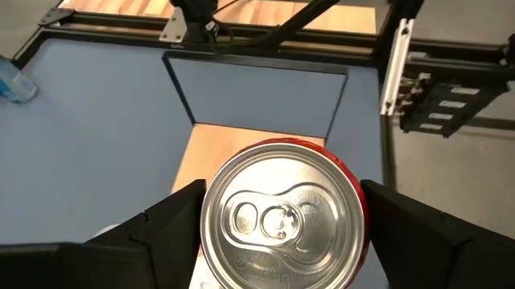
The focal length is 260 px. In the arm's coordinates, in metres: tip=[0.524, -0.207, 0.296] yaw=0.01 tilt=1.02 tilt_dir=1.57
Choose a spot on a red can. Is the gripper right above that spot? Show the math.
Red can: at (281, 217)
Going straight down, the gripper lands at: (283, 192)
Offset right in the picture ≈ -0.003 m
Offset up in the picture ≈ -0.018 m
Picture right, in the arm's axes = (cos(yaw), sin(yaw)) = (cos(0.01), sin(0.01)) = (1.000, 0.010)
Picture up, in the arm's axes = (-sin(yaw), cos(yaw)) = (-0.010, 1.000)
Move = offset right × picture right + offset up × picture up = -0.003 × (1.000, 0.010) + (-0.018) × (-0.010, 1.000) = (-0.003, -0.018) m
Target = tip + move = (0.524, -0.207) + (-0.003, -0.018) = (0.521, -0.225) m
Length of the move = √((-0.003)² + (-0.018)²) = 0.018 m
Lined up (within 0.02 m)? 0.018 < 0.02, so yes
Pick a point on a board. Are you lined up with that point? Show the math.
Board: at (241, 137)
Going straight down, the gripper lands at: (283, 192)
Offset right in the picture ≈ -0.036 m
Offset up in the picture ≈ 0.213 m
Picture right, in the arm's axes = (cos(yaw), sin(yaw)) = (cos(0.01), sin(0.01)) = (1.000, 0.010)
Picture up, in the arm's axes = (-sin(yaw), cos(yaw)) = (-0.010, 1.000)
Move = offset right × picture right + offset up × picture up = -0.036 × (1.000, 0.010) + 0.213 × (-0.010, 1.000) = (-0.038, 0.213) m
Target = tip + move = (0.524, -0.207) + (-0.038, 0.213) = (0.486, 0.006) m
Length of the move = √((-0.038)² + 0.213²) = 0.216 m
Lined up (within 0.02 m)? 0.216 ≥ 0.02, so no
